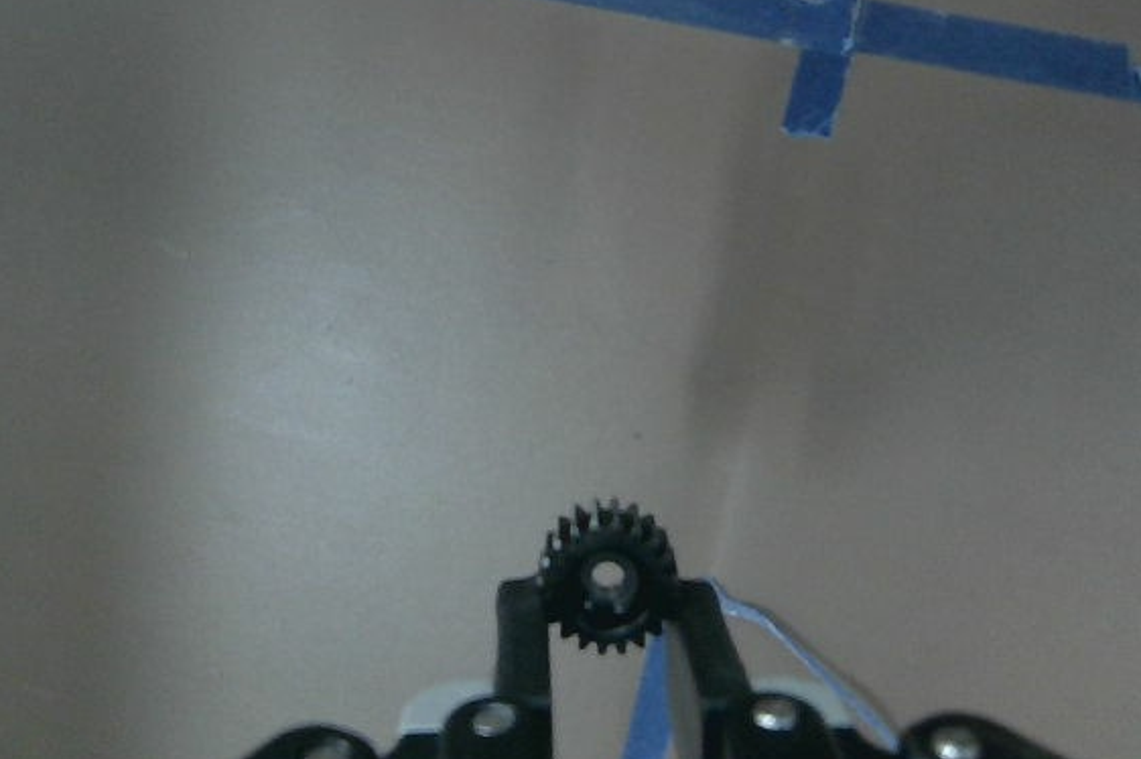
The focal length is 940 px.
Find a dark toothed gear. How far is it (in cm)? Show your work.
Pixel: (610, 585)
Endpoints: (593, 509), (624, 650)
Apparent size = sqrt((624 - 593)^2 + (650 - 509)^2) = 144 px
Real size ≈ 2.4 cm
Depth = focal length * real size / apparent size = 940 * 2.4 / 144 = 15.7 cm
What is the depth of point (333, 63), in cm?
20.0
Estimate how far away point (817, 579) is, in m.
0.209
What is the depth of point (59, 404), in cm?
22.8
